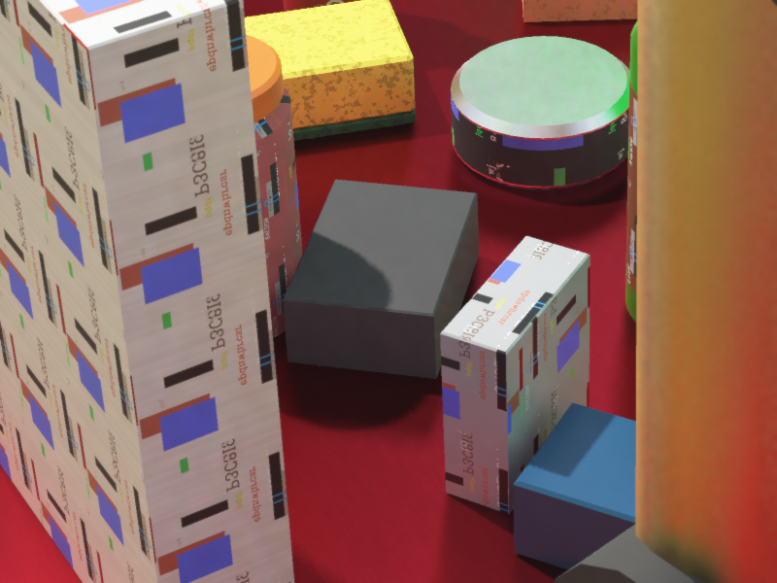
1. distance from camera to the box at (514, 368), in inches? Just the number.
36.5
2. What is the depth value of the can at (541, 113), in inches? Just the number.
44.3
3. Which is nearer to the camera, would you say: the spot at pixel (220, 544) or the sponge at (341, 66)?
spot at pixel (220, 544)
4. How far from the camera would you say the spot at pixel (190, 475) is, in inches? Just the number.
32.6
